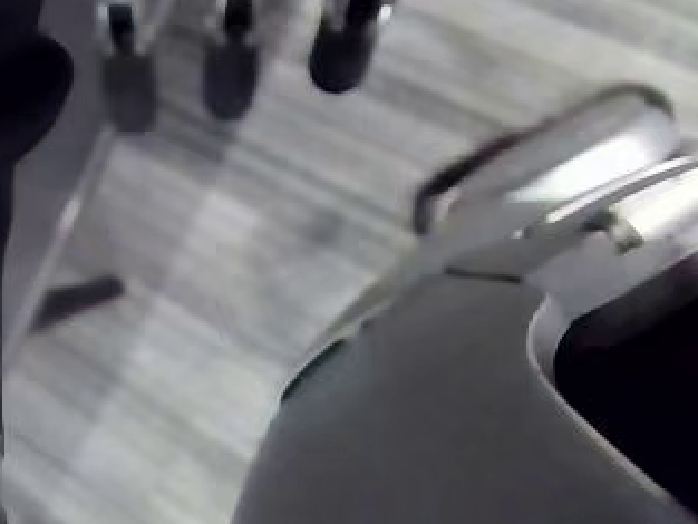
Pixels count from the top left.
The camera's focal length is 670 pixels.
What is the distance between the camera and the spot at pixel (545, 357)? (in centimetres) 16 centimetres
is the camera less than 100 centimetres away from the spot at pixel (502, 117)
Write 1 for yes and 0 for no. 1
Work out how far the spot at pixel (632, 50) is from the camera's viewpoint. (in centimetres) 55 centimetres
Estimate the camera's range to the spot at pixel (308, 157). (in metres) 0.58 metres
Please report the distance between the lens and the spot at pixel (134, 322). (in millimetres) 622 millimetres
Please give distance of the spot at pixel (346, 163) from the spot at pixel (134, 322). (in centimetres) 25 centimetres
